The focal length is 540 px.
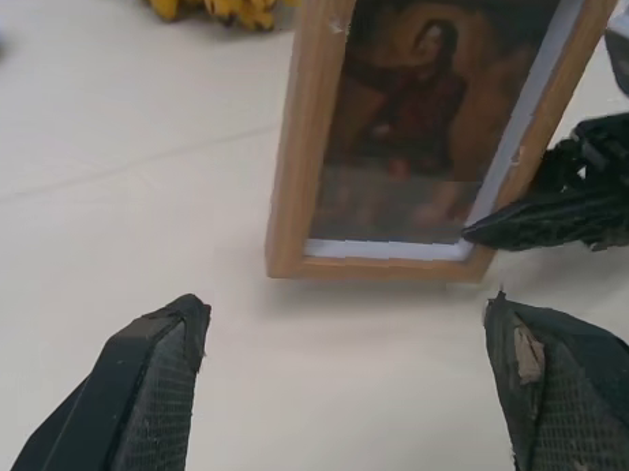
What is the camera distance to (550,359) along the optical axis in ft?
0.254

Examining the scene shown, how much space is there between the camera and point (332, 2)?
187mm

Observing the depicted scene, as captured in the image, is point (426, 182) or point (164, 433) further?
point (426, 182)

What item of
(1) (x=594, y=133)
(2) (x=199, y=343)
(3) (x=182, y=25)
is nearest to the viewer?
(2) (x=199, y=343)

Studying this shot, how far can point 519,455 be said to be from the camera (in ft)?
0.287

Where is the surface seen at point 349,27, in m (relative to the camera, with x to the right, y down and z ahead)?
(0.012, -0.073, 0.195)

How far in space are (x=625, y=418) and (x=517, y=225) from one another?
0.645ft

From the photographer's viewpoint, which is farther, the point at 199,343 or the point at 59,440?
the point at 199,343

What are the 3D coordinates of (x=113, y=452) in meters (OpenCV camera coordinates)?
(-0.022, 0.024, 0.058)

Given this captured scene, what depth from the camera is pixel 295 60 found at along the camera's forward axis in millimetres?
211

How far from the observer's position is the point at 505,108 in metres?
0.230

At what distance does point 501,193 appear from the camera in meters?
0.249

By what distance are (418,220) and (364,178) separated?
39 mm

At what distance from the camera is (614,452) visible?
0.204 ft

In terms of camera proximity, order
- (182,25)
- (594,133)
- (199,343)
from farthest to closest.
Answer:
1. (182,25)
2. (594,133)
3. (199,343)

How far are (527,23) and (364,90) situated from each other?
6.5 cm

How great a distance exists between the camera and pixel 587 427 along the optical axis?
67 millimetres

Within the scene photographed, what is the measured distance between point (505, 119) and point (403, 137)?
4.5 cm

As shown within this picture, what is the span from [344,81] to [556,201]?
0.379ft

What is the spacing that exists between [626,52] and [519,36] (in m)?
0.068

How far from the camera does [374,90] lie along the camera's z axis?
8.42 inches

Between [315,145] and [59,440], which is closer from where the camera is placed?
[59,440]

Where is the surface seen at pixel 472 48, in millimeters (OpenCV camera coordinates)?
(60, -71, 211)
